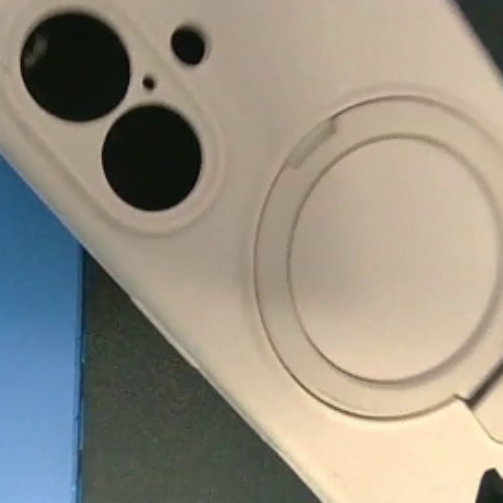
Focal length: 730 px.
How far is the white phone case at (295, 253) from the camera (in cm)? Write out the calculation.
Physical span ~ 7.6 cm
Opposite edges: (183, 353), (498, 72)
Span in pixels = sqrt((498 - 183)**2 + (353 - 72)**2) = 422 px
Distance from the camera = focal length * physical span / span in pixels = 730 * 7.6 / 422 = 13.1 cm
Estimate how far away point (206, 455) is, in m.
0.141
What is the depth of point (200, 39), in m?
0.112
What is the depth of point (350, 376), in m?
0.128
